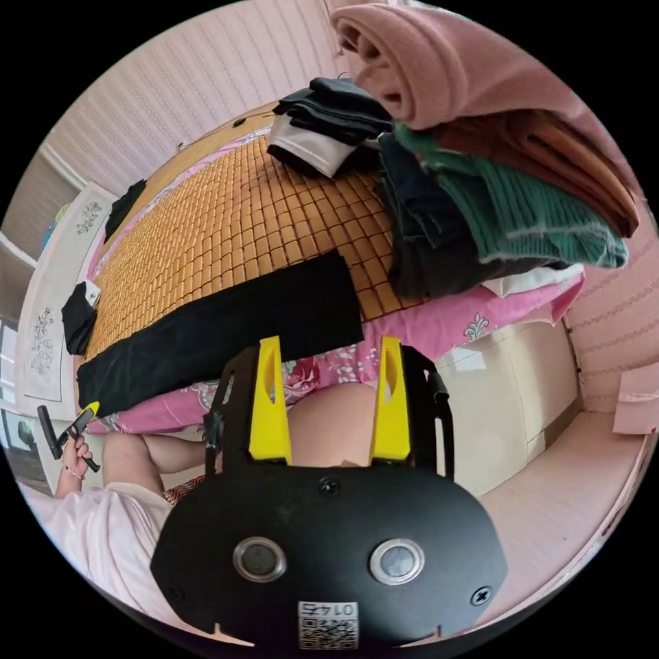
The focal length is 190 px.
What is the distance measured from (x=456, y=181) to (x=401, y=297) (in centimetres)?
13.6

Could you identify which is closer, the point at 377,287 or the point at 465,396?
the point at 377,287

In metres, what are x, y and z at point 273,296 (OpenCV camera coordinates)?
(-0.076, -0.053, 0.243)

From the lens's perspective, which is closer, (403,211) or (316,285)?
(403,211)

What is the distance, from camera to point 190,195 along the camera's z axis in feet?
1.349

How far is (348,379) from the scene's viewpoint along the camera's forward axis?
23.5cm

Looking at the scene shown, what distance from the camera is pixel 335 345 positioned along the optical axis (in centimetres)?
22.2

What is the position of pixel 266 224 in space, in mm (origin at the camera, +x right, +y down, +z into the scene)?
(-112, -192, 286)

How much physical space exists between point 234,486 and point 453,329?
258 millimetres

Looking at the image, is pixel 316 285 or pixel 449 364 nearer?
pixel 316 285

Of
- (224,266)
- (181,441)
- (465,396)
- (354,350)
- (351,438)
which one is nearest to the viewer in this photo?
(351,438)

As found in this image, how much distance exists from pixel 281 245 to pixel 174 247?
12.99 inches

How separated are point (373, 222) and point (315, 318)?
0.166 m

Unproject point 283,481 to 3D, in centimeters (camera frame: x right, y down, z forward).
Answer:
(-1.3, 4.1, 4.5)

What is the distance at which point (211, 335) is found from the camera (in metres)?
0.252

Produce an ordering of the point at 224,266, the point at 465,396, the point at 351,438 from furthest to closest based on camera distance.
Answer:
the point at 465,396
the point at 224,266
the point at 351,438

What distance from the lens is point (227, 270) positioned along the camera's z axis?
0.278m

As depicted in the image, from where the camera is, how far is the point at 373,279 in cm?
22.8

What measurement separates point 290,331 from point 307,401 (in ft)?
0.289

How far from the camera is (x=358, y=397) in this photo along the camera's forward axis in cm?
21.5

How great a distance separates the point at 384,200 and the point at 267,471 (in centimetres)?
31.4

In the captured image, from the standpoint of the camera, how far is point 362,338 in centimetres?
21.7

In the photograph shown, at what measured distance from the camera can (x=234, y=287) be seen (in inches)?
10.07
